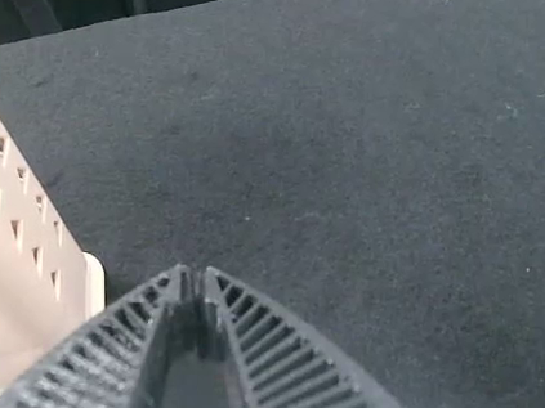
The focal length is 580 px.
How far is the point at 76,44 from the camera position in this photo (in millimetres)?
382

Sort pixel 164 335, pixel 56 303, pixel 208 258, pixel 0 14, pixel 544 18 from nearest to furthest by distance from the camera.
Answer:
pixel 164 335 → pixel 56 303 → pixel 208 258 → pixel 544 18 → pixel 0 14

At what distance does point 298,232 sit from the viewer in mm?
262

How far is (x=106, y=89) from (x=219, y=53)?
72 mm

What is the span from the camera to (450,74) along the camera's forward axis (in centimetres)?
30.7

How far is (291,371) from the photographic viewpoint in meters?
0.100

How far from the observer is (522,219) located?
0.817 feet

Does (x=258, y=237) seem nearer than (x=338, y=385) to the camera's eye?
No

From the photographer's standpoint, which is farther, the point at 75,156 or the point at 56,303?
the point at 75,156

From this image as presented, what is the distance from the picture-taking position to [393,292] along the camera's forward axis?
238 millimetres

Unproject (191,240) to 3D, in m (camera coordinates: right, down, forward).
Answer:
(-0.037, 0.017, 0.268)

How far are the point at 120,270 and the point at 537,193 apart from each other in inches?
7.26

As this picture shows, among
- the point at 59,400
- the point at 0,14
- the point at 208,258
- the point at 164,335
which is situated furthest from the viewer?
the point at 0,14

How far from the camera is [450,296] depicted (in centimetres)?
23.3

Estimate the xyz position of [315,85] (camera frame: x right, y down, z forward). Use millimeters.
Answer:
(23, -65, 318)

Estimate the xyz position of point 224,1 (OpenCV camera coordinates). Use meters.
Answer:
(-0.031, -0.134, 0.382)

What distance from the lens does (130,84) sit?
0.346 m

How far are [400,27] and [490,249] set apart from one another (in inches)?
5.94

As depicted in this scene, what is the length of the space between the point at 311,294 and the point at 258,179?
0.068 meters

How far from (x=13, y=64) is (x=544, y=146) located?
0.322m

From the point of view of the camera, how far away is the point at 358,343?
228mm

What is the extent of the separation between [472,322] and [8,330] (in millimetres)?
167
